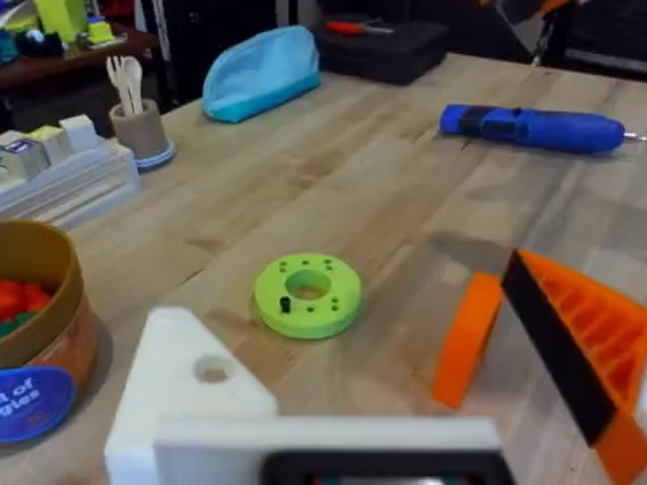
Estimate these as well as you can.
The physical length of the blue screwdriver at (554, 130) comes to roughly 25.1 centimetres.
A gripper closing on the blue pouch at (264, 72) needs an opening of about 9.6 centimetres.
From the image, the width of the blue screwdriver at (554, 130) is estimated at 4.3 centimetres.
